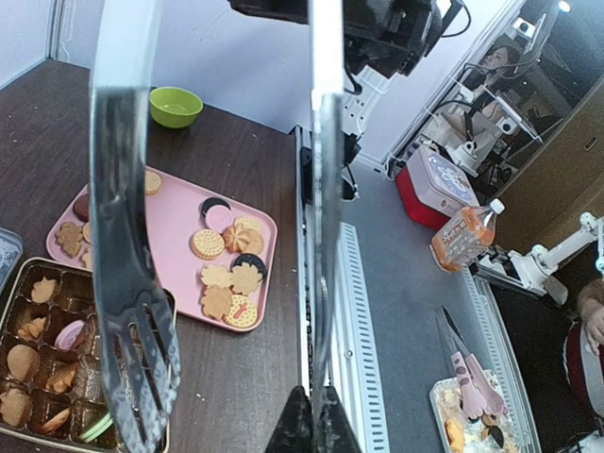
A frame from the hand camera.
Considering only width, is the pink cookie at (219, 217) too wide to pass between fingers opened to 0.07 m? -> no
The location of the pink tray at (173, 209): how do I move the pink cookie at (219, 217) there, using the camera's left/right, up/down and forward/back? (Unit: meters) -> left 0.070 m, then up 0.011 m, then back 0.016 m
